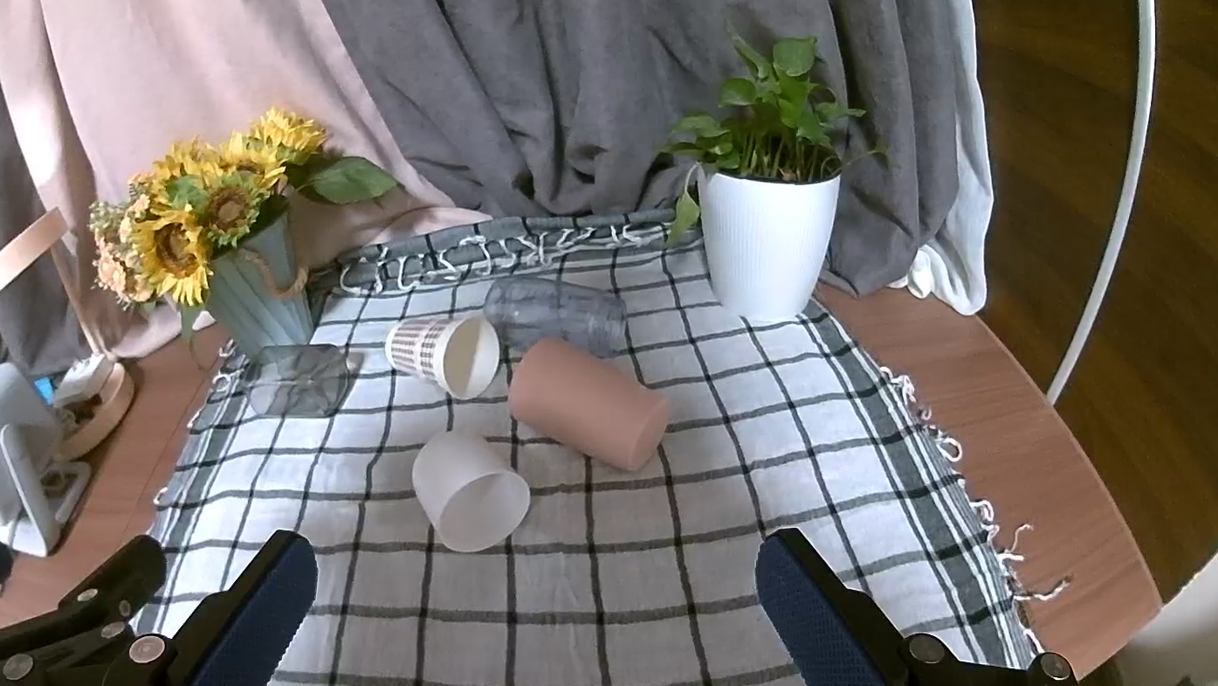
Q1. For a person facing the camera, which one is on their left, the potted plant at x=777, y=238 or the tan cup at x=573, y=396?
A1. The potted plant

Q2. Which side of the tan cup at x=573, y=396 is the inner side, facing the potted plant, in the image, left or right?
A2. Right

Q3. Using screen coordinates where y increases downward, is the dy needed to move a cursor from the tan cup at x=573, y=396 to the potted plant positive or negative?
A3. Negative

